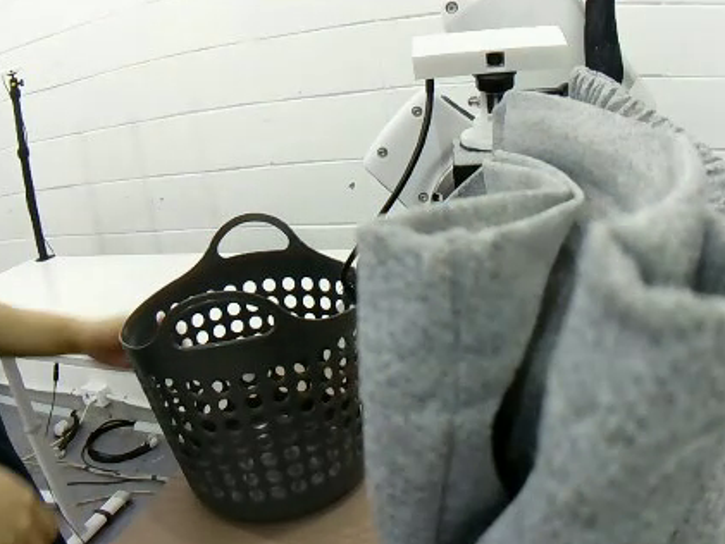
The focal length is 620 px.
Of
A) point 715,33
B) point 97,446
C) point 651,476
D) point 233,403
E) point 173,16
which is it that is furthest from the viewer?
point 97,446

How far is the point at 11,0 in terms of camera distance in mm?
1970

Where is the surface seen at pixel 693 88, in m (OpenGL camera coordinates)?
(0.875, 0.497, -1.450)

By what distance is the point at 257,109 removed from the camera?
181.0 cm

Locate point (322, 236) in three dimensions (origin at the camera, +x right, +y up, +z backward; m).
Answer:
(-0.118, 0.105, -1.847)

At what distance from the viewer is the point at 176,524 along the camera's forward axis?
0.561 meters

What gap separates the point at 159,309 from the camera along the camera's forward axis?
620 millimetres

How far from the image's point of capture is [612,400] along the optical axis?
5.9 cm

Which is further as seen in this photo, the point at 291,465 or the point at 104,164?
the point at 104,164

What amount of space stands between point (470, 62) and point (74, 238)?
7.266ft

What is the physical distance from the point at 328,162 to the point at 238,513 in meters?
1.352

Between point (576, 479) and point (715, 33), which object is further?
point (715, 33)

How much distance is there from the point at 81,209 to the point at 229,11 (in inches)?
36.18

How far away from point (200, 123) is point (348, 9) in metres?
0.584

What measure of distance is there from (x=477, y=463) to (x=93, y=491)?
223.6cm

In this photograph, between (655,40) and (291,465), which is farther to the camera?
(655,40)

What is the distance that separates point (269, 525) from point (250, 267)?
28.7 centimetres

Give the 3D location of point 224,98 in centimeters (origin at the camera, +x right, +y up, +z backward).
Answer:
(-42.5, 53.1, -183.4)

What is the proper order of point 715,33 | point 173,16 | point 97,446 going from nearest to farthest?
point 715,33, point 173,16, point 97,446

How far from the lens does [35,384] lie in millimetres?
2471

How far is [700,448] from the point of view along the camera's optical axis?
59 millimetres

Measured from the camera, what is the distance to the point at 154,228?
2040mm

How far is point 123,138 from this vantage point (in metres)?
1.989
